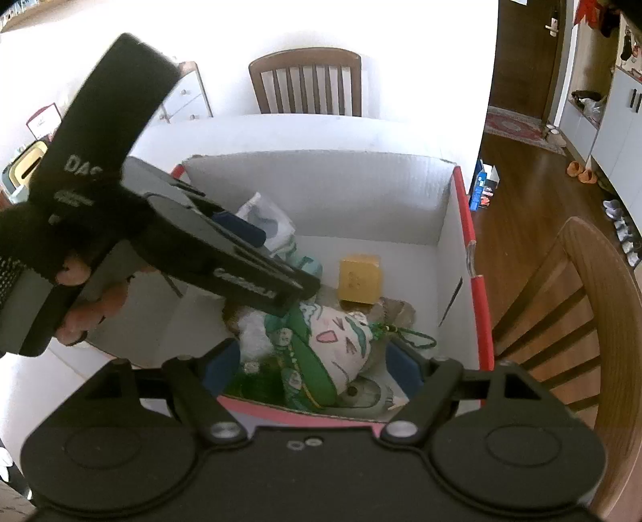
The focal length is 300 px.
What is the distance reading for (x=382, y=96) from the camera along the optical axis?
106.1 cm

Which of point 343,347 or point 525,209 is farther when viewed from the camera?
point 525,209

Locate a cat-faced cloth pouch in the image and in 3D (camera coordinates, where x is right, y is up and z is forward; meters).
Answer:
[342,341], at (0.016, -0.040, 0.178)

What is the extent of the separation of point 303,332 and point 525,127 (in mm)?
2778

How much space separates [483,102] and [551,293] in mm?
849

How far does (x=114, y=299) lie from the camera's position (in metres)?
0.146

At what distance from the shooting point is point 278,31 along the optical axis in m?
0.906

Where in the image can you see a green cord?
(405,335)

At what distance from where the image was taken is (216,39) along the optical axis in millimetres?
956

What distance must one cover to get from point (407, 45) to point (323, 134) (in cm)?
79.2

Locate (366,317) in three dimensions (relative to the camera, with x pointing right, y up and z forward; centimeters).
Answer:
(3.7, -3.1, 21.8)

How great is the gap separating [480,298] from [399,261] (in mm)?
154

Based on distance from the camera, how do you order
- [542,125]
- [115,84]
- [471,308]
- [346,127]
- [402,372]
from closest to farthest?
[115,84] → [402,372] → [471,308] → [346,127] → [542,125]

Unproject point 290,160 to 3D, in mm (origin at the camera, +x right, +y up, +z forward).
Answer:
(-23, 108, 266)

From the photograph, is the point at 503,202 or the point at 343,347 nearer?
the point at 343,347

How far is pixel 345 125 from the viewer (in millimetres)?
499

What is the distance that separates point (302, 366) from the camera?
0.174 metres

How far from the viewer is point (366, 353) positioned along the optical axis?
7.36 inches

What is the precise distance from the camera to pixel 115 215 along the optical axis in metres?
0.098
